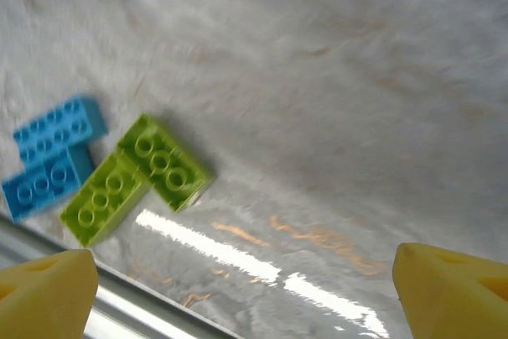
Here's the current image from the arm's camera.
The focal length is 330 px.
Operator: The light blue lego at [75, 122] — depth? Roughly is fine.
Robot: 23 centimeters
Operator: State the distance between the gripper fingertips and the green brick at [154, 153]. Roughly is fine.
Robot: 14 centimeters
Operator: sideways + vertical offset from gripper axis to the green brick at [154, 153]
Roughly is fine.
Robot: 6 centimeters left and 3 centimeters down
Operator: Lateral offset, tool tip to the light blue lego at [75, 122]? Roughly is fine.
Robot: 12 centimeters left
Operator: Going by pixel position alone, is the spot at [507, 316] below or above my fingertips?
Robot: below
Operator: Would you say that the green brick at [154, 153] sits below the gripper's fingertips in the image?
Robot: no
